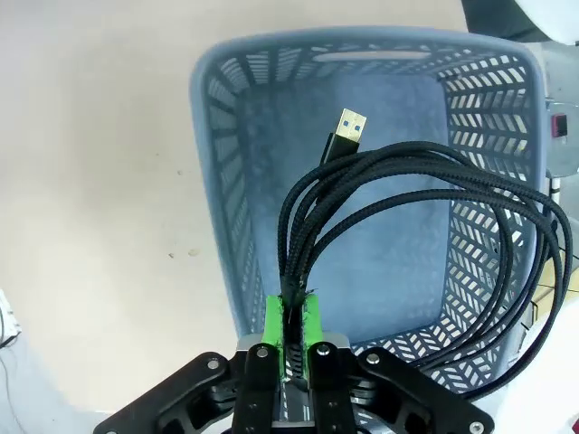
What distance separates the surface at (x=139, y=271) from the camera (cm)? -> 30.4 centimetres
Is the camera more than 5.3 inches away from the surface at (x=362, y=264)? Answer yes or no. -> Yes
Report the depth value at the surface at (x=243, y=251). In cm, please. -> 22.3 centimetres
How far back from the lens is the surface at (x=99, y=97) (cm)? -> 24.9 centimetres
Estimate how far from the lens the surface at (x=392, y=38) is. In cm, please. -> 15.1 centimetres
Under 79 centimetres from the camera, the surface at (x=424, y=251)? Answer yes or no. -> Yes
